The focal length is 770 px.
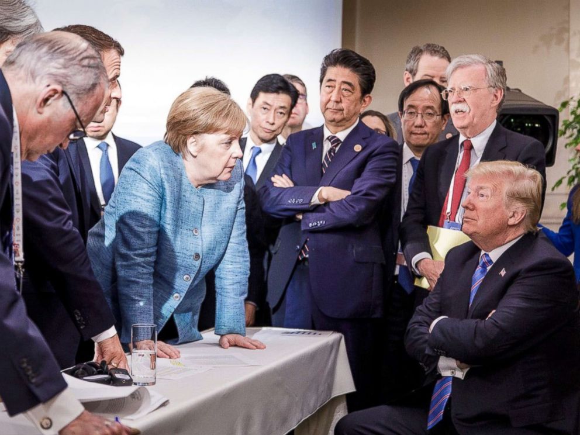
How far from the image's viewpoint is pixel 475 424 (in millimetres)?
2307

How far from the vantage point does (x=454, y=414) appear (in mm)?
2342

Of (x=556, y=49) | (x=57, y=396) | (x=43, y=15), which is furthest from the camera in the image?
(x=556, y=49)

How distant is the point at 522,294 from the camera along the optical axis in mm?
2322

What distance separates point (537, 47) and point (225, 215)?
13.8 feet

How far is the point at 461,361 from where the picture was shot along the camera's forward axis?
2.36m

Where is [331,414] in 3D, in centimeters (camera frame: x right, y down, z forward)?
(15, 70, 274)

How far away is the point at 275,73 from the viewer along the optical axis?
381cm

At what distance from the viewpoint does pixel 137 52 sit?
3.37 m

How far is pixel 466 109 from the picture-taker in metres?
3.05

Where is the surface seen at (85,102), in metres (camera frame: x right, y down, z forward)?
(-0.38, -0.21, 1.43)

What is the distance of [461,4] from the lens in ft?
20.1

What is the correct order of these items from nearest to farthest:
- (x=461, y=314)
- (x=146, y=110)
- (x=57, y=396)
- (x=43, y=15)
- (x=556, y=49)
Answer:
(x=57, y=396)
(x=461, y=314)
(x=43, y=15)
(x=146, y=110)
(x=556, y=49)

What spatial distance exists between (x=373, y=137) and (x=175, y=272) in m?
1.27

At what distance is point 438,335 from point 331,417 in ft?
1.91

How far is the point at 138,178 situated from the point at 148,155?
0.08 meters

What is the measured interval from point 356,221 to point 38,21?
142cm

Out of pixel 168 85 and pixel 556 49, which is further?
pixel 556 49

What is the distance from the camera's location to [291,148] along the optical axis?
337cm

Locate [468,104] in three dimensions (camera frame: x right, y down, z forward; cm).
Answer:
(70, -45, 305)

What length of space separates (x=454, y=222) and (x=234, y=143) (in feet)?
3.34

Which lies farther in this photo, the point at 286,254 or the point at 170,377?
the point at 286,254

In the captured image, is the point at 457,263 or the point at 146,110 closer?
the point at 457,263
